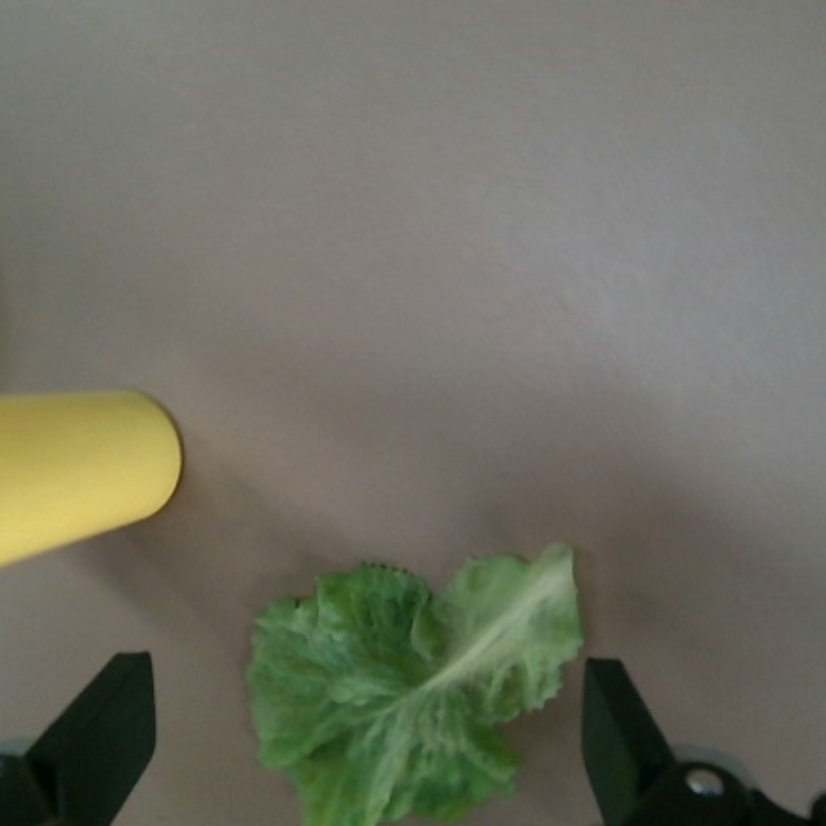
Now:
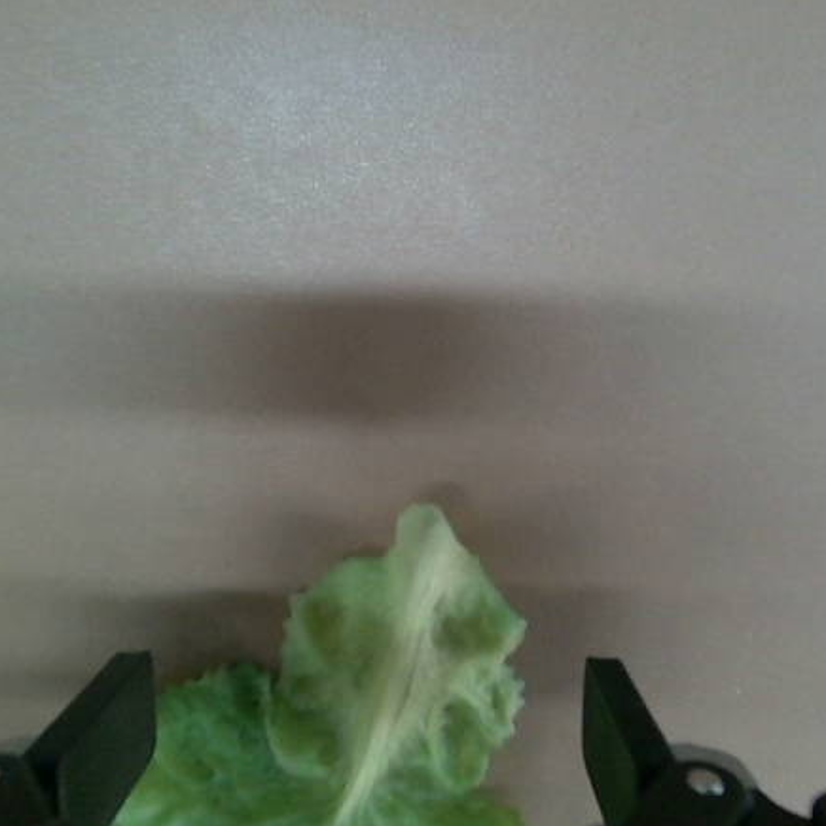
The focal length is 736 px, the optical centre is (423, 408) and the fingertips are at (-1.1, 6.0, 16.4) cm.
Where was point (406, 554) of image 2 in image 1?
[541, 565]
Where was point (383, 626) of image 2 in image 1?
[507, 598]
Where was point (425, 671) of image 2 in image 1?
[515, 632]
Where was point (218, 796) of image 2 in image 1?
[368, 638]
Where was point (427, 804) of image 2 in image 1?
[470, 718]
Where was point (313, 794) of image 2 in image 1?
[415, 669]
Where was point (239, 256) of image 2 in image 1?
[544, 369]
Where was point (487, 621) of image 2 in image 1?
[563, 627]
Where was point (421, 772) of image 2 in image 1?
[479, 693]
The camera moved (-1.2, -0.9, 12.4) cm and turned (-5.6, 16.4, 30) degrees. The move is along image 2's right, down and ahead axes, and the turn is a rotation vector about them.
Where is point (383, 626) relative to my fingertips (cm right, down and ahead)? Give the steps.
In image 1: (507, 598)
Lens distortion: small
With the camera's turn undone = (507, 598) rotated by (5.6, -16.4, -30) degrees = (369, 513)
Parallax in y = 513 - 626 = -113 px
Pixels from centre = 513 - 408 = 105 px
Depth = (focal length * move down - pixels from centre * move ahead) / parallax = (736 * (-0.9) - 105 * 12.4) / (-113) = (-662.4 - 1302) / (-113) = -1964.4 / (-113) = 17.4 cm
Right of the camera = (x - centre x) * depth / focal length = (383 - 423) * 17.4 / 736 = -0.9 cm
Down from the camera = (y - centre y) * depth / focal length = (626 - 408) * 17.4 / 736 = 5.2 cm
Offset = (right, down, depth) - fingertips = (-0.9, 5.2, 17.4) - (-1.1, 6.0, 16.4) = (0.2, -0.8, 1.0) cm
Between the fingers? maybe
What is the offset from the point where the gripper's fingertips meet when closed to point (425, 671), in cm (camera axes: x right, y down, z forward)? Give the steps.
In image 1: (515, 632)
Lens distortion: small
With the camera's turn undone = (515, 632) rotated by (5.6, -16.4, -30) degrees = (391, 536)
Parallax in y = 536 - 671 = -135 px
Pixels from centre = 536 - 408 = 128 px
Depth = (focal length * move down - pixels from centre * move ahead) / parallax = (736 * (-0.9) - 128 * 12.4) / (-135) = (-662.4 - 1587.2) / (-135) = -2249.6 / (-135) = 16.7 cm
Right of the camera = (x - centre x) * depth / focal length = (425 - 423) * 16.7 / 736 = 0.0 cm
Down from the camera = (y - centre y) * depth / focal length = (671 - 408) * 16.7 / 736 = 6.0 cm
Offset = (right, down, depth) - fingertips = (0.0, 6.0, 16.7) - (-1.1, 6.0, 16.4) = (1.1, 0.0, 0.3) cm
Between the fingers? yes
